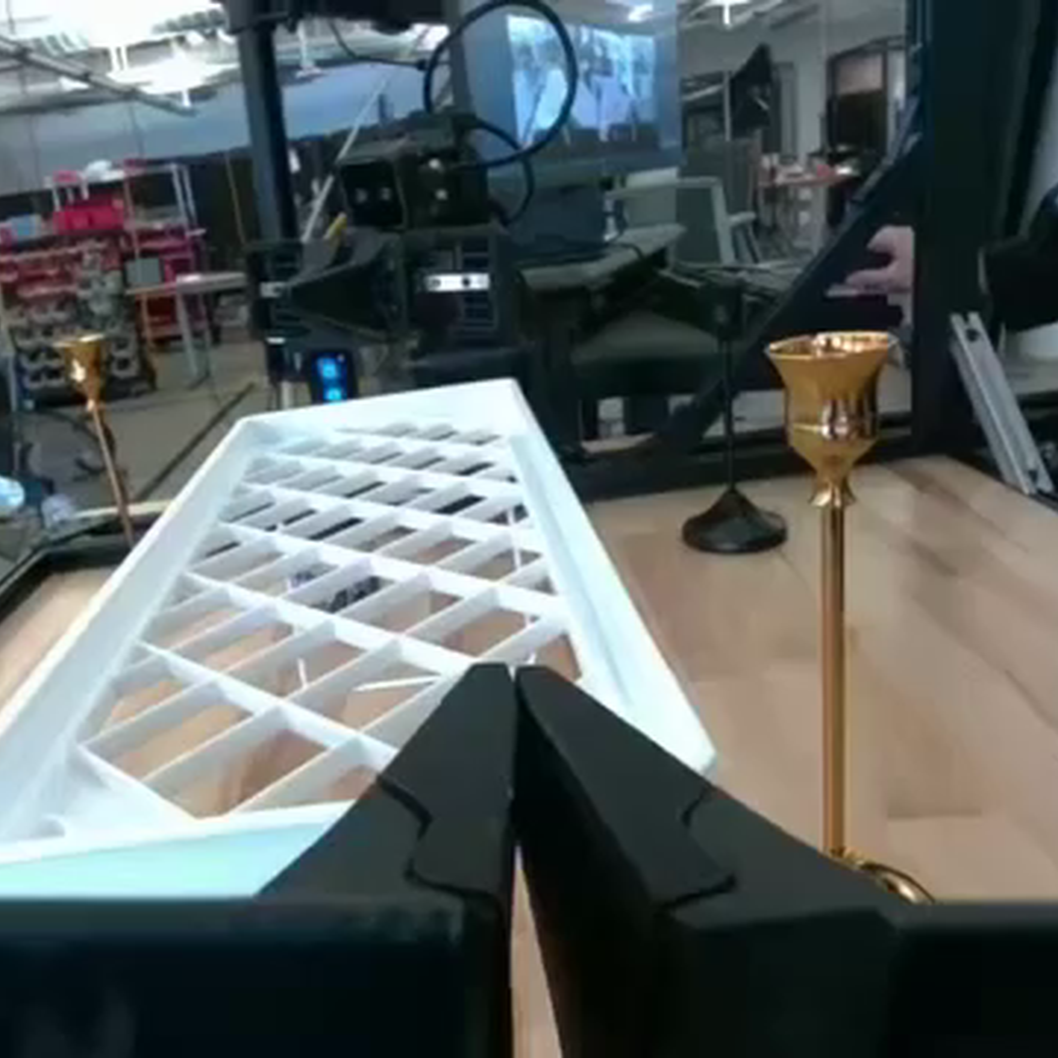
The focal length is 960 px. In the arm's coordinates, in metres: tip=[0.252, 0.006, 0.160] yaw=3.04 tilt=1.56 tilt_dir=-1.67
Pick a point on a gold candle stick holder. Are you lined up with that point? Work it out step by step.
Gold candle stick holder: at (824, 362)
Going straight down, the gripper lands: below the picture
Offset right in the picture ≈ 0.095 m
Offset up in the picture ≈ 0.153 m
Picture right, in the arm's axes = (cos(yaw), sin(yaw)) = (cos(3.04), sin(3.04)) = (-0.995, 0.101)
Picture up, in the arm's axes = (-sin(yaw), cos(yaw)) = (-0.101, -0.995)
Move = offset right × picture right + offset up × picture up = 0.095 × (-0.995, 0.101) + 0.153 × (-0.101, -0.995) = (-0.110, -0.143) m
Goal = tip + move = (0.252, 0.006) + (-0.110, -0.143) = (0.142, -0.137) m
Length of the move = √((-0.110)² + (-0.143)²) = 0.180 m
Lined up (within 0.02 m)? 0.180 ≥ 0.02, so no
